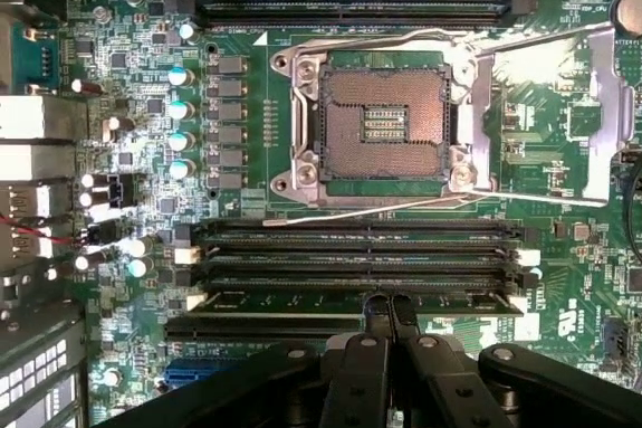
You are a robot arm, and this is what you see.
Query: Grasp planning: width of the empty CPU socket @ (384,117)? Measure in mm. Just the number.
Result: 57
